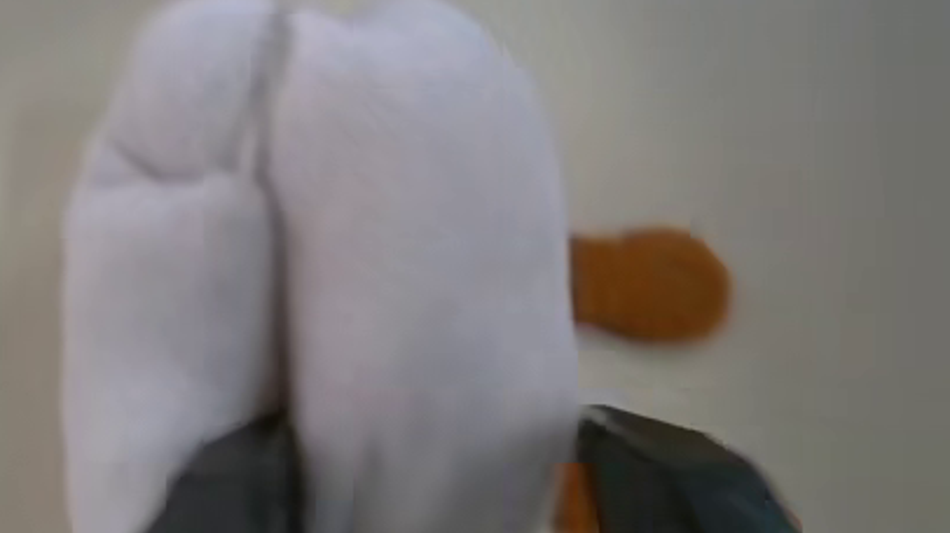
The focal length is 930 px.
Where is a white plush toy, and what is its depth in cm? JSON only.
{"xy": [396, 216], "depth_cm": 8.4}
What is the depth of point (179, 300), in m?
0.090
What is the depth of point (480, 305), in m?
0.086
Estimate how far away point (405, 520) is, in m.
0.089
